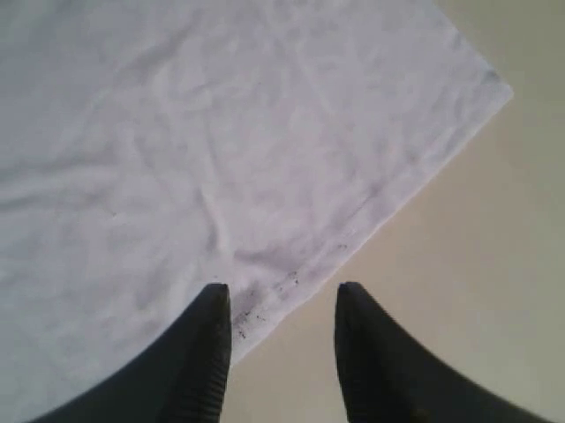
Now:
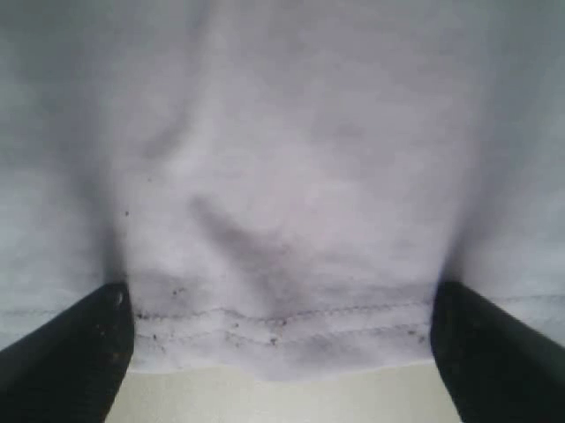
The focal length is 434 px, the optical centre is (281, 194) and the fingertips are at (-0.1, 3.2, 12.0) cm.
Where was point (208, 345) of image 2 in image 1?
[276, 305]
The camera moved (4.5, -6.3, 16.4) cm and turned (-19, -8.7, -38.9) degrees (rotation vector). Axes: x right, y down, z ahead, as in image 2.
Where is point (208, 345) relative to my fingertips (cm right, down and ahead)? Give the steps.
In image 1: (276, 305)
Lens distortion: small
Without the rotation = (276, 305) rotated by (19, 8.7, 38.9) degrees = (317, 164)
Shift in y = 164 − 345 = -181 px
Pixels from centre = 164 − 194 = -30 px
Depth = (focal length × move down − pixels from centre × move ahead) ÷ shift = (434 × (-6.3) − (-30) × 16.4) ÷ (-181) = (-2734.2 − (-492)) ÷ (-181) = -2242.2 ÷ (-181) = 12.4 cm
Right of the camera = (x − centre x) × depth ÷ focal length = (208 − 281) × 12.4 ÷ 434 = -2.1 cm
Down from the camera = (y − centre y) × depth ÷ focal length = (345 − 194) × 12.4 ÷ 434 = 4.3 cm
Offset = (right, down, depth) − fingertips = (-2.1, 4.3, 12.4) − (-0.1, 3.2, 12.0) = (-2.0, 1.1, 0.4) cm
Is that point where the fingertips would close? maybe
